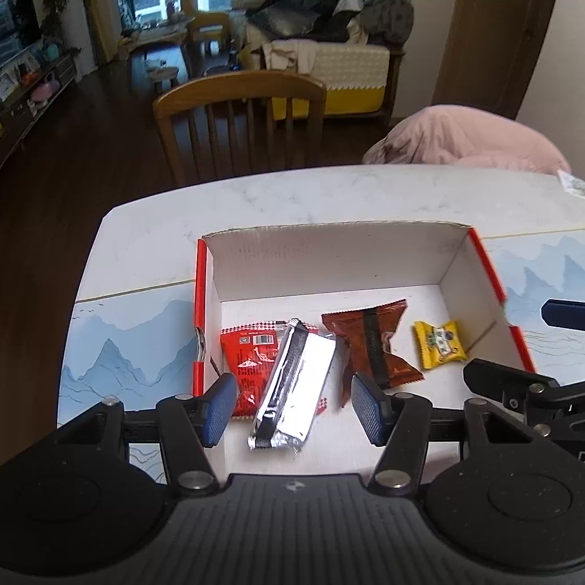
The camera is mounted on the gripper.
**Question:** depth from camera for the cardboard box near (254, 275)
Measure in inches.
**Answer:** Its depth is about 13.8in.

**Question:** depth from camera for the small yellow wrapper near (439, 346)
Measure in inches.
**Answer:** Its depth is about 13.3in.

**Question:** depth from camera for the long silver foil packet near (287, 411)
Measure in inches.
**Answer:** Its depth is about 10.6in.

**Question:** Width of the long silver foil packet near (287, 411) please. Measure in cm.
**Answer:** 4.6cm or so.

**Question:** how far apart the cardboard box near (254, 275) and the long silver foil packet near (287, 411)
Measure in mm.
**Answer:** My estimate is 148mm.

